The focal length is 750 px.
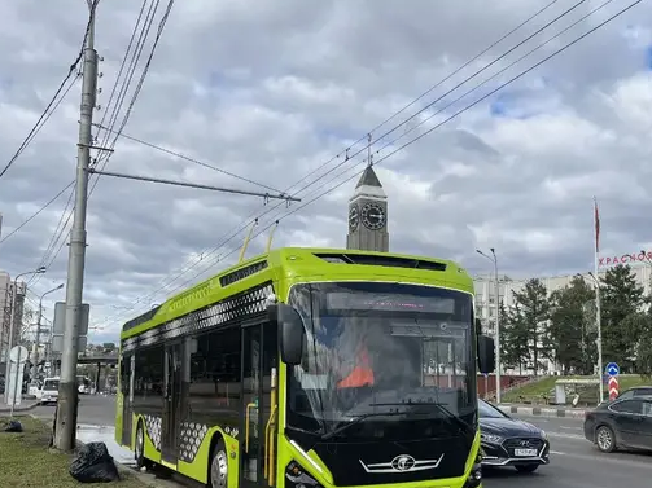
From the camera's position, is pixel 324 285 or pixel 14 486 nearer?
pixel 324 285

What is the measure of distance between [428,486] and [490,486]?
182 inches

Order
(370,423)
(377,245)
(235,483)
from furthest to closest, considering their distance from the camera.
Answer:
(377,245) → (235,483) → (370,423)

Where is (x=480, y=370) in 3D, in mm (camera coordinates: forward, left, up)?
(8790, -1834, -1514)

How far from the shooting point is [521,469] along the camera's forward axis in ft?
46.7

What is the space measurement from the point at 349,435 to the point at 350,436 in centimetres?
2

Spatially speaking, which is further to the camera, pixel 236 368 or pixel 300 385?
pixel 236 368

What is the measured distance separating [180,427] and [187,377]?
0.86 meters

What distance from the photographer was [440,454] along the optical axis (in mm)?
8167

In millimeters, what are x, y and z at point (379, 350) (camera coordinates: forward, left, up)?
(8095, -577, -1154)

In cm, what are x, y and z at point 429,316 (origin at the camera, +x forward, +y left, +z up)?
(856, -119, -84)

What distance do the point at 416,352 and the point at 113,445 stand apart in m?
14.3

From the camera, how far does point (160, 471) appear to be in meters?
14.6

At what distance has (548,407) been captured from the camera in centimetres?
4928

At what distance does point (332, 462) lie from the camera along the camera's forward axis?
767cm

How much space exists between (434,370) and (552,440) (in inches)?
582

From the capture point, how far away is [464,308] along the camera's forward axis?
884 centimetres

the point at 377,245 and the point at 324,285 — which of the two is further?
the point at 377,245

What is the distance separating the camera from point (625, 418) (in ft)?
56.1

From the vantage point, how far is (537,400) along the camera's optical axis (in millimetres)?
63336

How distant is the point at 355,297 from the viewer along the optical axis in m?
8.20

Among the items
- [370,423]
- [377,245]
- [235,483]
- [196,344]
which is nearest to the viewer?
[370,423]

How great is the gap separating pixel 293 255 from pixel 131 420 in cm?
924
